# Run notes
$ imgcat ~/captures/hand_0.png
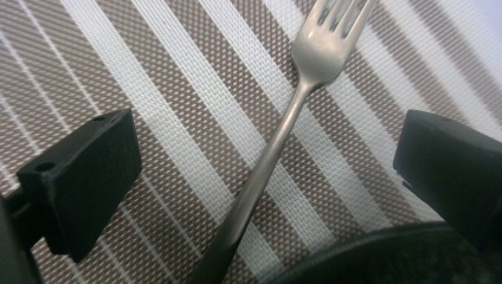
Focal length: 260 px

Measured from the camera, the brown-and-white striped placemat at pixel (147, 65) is 0.10 m away.
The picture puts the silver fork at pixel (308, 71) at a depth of 0.10 m.
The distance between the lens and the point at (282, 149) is 0.10 m.
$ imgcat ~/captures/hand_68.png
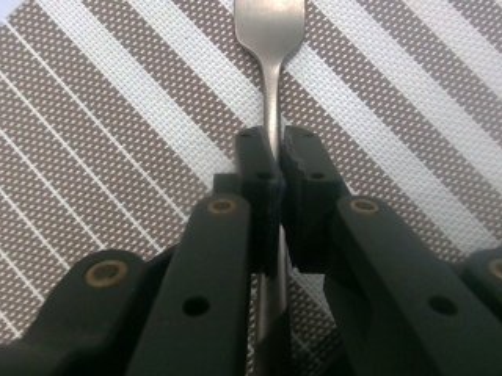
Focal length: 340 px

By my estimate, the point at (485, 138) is 0.11 m from the camera.
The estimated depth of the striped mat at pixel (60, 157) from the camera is 0.11 m.
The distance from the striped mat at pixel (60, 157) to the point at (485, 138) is 0.14 m.
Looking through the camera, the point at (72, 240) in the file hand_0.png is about 0.06 m away.
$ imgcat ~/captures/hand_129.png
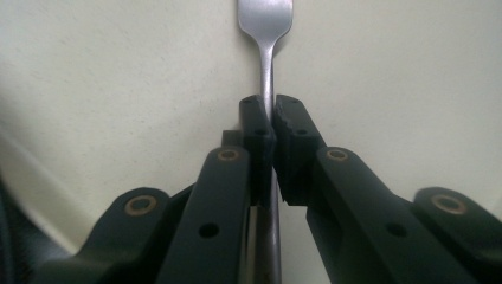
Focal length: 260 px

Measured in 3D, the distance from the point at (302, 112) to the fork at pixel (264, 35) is 0.04 m.
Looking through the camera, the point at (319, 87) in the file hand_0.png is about 0.11 m away.
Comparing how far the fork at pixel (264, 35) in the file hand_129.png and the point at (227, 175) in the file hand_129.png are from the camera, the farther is the fork at pixel (264, 35) in the file hand_129.png.
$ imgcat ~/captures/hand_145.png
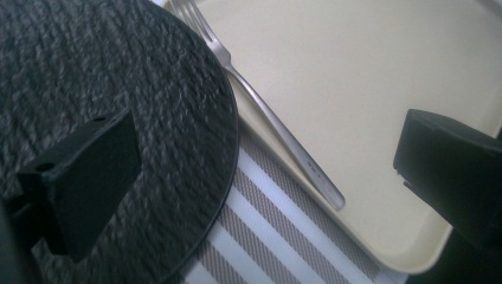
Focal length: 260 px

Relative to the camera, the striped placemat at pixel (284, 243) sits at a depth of 0.16 m.
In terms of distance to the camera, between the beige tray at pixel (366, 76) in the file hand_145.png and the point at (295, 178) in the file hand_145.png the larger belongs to the beige tray at pixel (366, 76) in the file hand_145.png.
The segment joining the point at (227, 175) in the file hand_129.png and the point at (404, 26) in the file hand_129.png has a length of 0.14 m.
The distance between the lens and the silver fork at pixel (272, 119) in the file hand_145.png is 0.19 m.
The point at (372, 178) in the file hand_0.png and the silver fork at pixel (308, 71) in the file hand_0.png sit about 0.05 m from each other.
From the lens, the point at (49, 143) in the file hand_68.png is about 0.11 m away.
